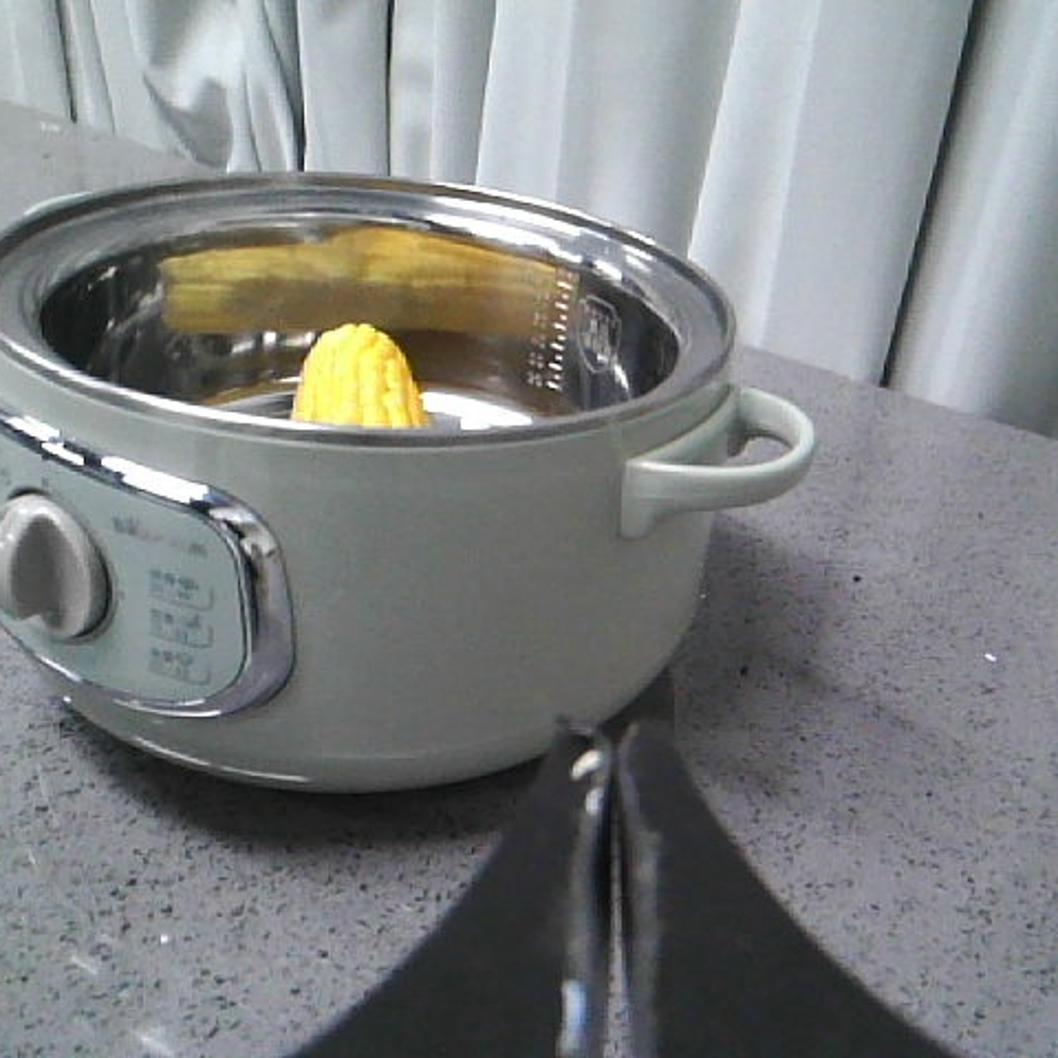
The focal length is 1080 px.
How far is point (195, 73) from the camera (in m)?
0.90
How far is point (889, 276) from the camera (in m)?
0.67
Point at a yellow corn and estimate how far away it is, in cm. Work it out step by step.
Position in the image: (360, 375)
Edge pixels: (300, 375), (413, 375)
Apparent size = 413 - 300 = 113 px
True size ~ 4.2 cm
Distance = focal length * true size / apparent size = 1080 * 4.2 / 113 = 40.1 cm
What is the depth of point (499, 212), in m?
0.46
